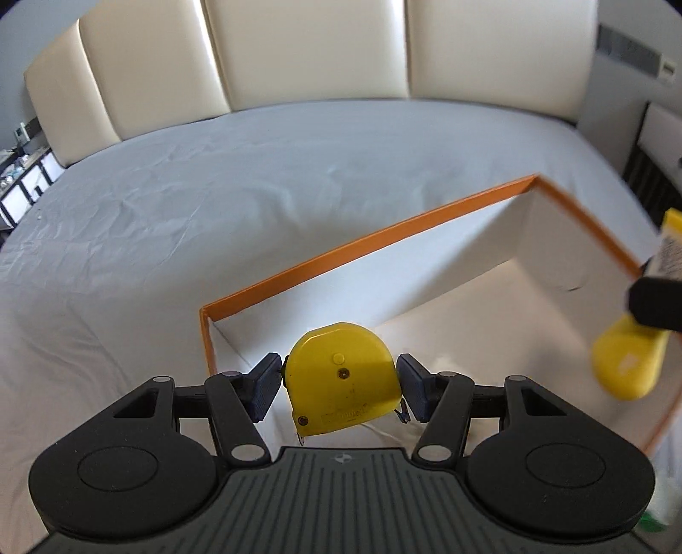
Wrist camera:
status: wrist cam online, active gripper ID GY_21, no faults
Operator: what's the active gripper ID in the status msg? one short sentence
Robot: The active gripper ID is GY_21.
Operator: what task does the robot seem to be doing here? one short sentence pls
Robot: It seems to be moving a yellow tape measure into or out of a white box on a bed.
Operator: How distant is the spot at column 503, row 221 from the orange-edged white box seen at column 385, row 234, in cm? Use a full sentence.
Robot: A string stretched from the orange-edged white box seen at column 385, row 234 to the spot at column 503, row 221 would measure 13.0 centimeters.
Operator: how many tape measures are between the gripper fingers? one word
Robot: One
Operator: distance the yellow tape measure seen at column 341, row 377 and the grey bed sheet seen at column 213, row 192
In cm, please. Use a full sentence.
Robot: distance from the yellow tape measure seen at column 341, row 377 to the grey bed sheet seen at column 213, row 192 is roughly 46.8 centimeters
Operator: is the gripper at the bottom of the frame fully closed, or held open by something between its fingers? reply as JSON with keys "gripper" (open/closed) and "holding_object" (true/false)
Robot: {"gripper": "open", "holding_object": true}
